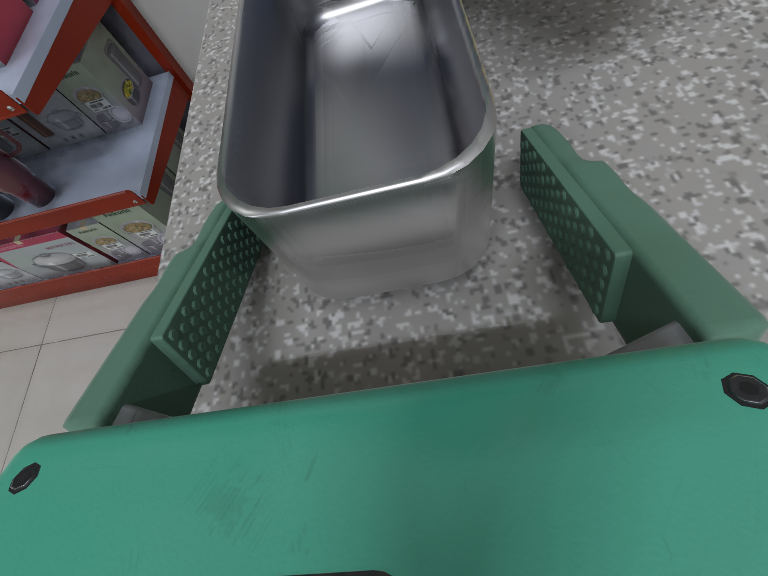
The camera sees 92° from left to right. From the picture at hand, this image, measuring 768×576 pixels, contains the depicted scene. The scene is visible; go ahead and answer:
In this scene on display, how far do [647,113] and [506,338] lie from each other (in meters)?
0.111

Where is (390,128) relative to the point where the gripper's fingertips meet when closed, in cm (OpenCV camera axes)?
(0.5, -3.8, 3.2)

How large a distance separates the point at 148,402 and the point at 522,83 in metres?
0.189

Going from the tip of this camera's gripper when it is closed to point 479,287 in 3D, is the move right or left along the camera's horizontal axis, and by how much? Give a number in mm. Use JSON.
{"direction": "right", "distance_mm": 37}

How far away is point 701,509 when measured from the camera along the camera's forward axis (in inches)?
1.32

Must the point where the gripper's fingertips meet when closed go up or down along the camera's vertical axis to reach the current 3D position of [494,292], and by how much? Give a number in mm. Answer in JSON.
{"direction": "down", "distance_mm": 38}

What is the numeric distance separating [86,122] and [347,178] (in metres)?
1.335

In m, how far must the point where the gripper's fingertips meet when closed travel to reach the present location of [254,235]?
0.053

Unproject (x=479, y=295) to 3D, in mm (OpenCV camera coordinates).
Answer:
(34, 3, 134)

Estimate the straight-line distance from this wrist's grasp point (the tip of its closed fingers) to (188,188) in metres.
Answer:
0.112

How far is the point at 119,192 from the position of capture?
3.177 ft

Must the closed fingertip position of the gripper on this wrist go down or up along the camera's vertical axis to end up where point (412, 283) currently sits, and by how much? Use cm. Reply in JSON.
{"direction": "down", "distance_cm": 3.5}

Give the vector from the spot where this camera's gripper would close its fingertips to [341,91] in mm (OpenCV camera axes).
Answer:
(-20, -65, 50)

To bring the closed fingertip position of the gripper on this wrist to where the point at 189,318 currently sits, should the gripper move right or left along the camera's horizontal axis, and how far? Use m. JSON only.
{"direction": "left", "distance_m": 0.052}

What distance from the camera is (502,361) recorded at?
123mm

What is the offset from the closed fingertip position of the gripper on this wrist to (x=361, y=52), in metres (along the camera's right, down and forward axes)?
(-0.010, -0.091, 0.060)

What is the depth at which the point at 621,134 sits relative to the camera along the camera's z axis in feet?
0.485

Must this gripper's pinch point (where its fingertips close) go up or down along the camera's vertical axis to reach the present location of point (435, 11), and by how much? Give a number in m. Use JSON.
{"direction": "up", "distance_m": 0.079}

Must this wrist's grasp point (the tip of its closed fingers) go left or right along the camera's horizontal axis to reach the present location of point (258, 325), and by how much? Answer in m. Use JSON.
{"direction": "left", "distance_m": 0.049}

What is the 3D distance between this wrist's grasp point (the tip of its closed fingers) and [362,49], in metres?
0.112
